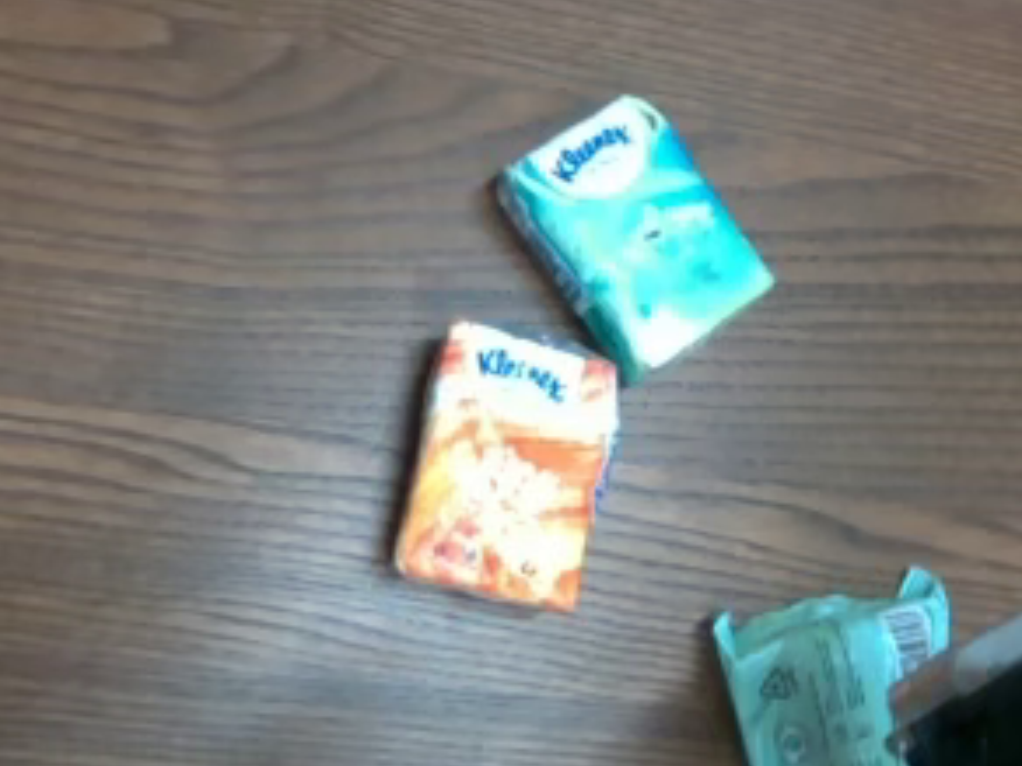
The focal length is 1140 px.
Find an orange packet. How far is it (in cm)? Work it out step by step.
Location: (519, 431)
Edges: (483, 592), (538, 343)
Apparent span = √((538 - 483)² + (592 - 343)²) = 255 px
Physical span ≈ 7.3 cm
Distance from the camera = focal length × physical span / apparent span = 1140 × 7.3 / 255 = 32.6 cm
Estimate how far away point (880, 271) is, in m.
0.387
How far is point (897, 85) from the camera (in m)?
0.398
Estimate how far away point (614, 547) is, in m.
0.353
